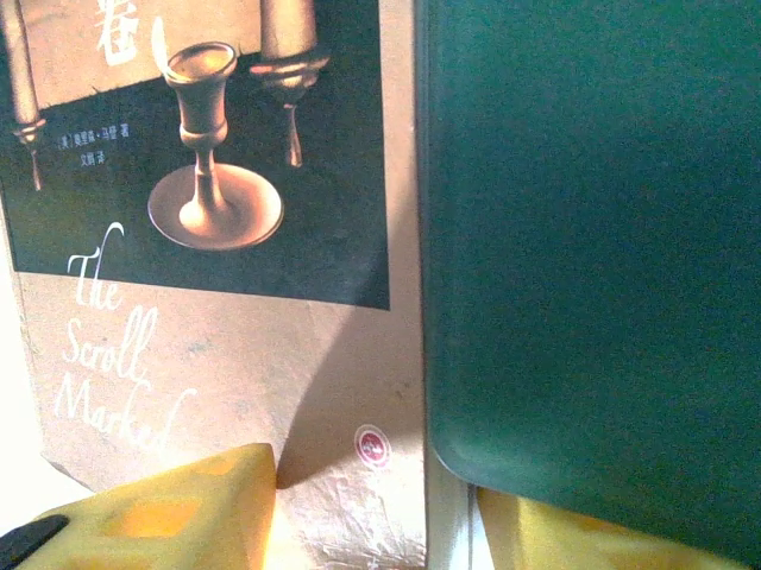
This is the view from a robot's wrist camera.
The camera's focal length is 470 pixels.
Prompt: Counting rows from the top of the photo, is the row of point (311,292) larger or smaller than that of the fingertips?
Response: smaller

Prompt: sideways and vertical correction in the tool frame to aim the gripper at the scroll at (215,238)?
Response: left 31 mm; up 43 mm

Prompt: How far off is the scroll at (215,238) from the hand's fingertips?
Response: about 55 mm

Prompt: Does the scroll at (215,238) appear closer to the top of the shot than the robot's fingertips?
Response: yes

